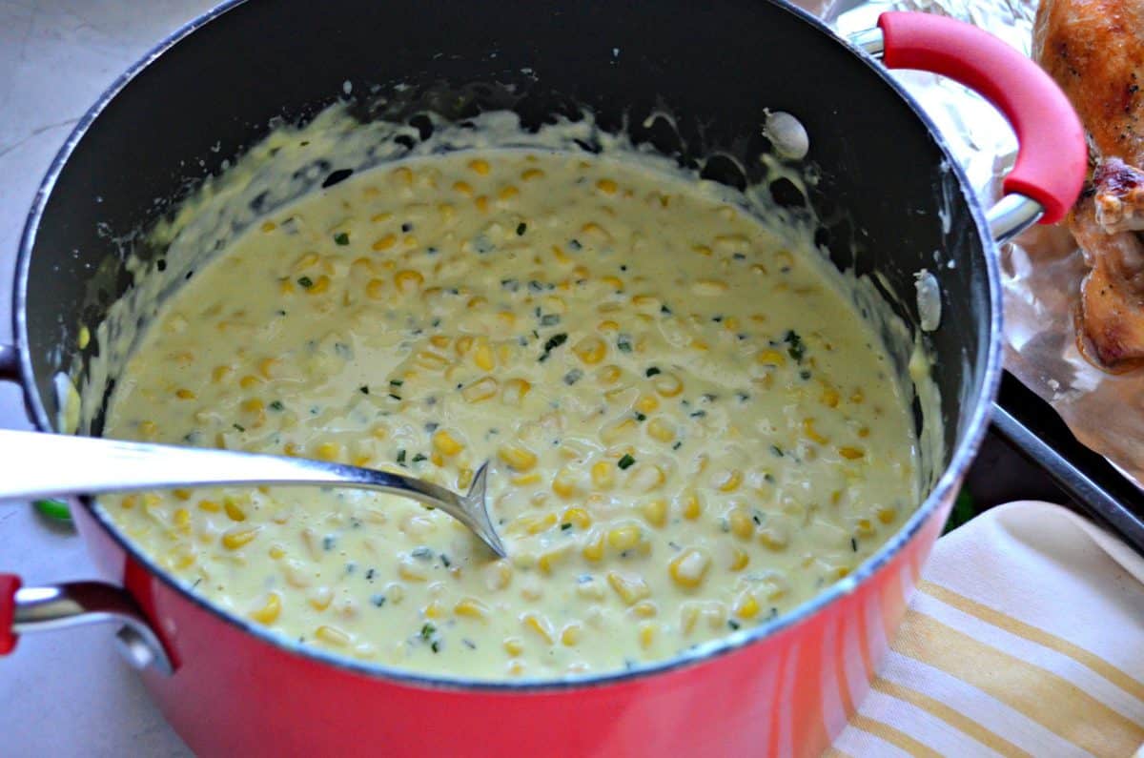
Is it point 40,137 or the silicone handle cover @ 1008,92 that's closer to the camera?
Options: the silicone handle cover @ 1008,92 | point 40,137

the silicone handle cover @ 1008,92

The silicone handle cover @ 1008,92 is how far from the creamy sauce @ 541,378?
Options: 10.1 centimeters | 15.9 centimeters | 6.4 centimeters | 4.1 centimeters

15.9 centimeters

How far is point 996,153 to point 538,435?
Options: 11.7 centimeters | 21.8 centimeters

21.8 centimeters

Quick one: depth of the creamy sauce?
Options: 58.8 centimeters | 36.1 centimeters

58.8 centimeters

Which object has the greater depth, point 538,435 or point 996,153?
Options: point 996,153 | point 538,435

point 996,153

